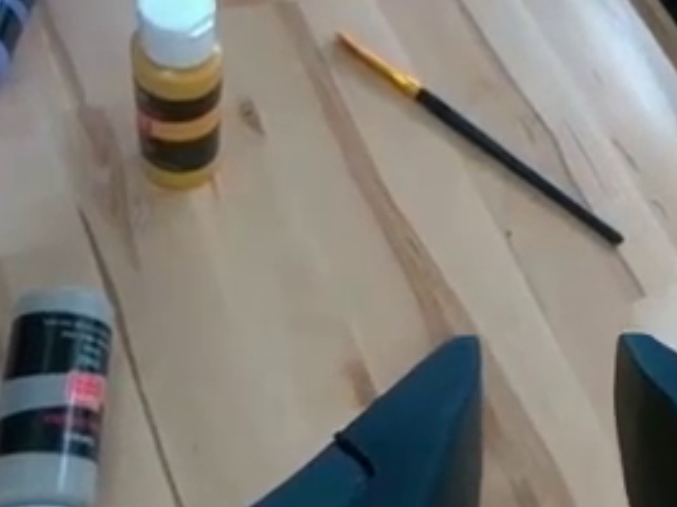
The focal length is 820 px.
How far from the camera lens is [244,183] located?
38.9cm

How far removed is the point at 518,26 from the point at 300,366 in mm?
242

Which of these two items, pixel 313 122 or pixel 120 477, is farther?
pixel 313 122

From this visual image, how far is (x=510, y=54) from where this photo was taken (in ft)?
1.49

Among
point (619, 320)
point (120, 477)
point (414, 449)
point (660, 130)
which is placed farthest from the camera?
point (660, 130)

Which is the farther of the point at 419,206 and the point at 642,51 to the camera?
the point at 642,51

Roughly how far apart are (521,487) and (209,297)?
15.2 centimetres

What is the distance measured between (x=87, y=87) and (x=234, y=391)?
162mm

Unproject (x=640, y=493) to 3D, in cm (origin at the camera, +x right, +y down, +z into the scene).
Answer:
(3.4, 2.7, 9.0)

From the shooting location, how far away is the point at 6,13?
382 mm

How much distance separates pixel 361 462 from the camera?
7.2cm

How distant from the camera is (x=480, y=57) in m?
0.45

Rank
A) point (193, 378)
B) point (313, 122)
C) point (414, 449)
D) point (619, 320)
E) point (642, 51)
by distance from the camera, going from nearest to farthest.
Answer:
point (414, 449), point (193, 378), point (619, 320), point (313, 122), point (642, 51)

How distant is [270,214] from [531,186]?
0.13m

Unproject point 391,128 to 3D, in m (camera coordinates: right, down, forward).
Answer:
(0.028, -0.063, 0.417)

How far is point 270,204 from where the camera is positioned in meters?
0.39

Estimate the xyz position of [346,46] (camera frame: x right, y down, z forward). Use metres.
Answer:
(0.005, -0.108, 0.437)

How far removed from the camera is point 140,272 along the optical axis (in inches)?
14.25

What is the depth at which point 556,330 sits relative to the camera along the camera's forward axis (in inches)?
14.71

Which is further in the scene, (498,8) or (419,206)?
(498,8)

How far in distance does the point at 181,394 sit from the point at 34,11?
20.4 centimetres

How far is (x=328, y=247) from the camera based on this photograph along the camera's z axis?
1.245ft

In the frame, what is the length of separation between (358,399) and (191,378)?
0.218ft
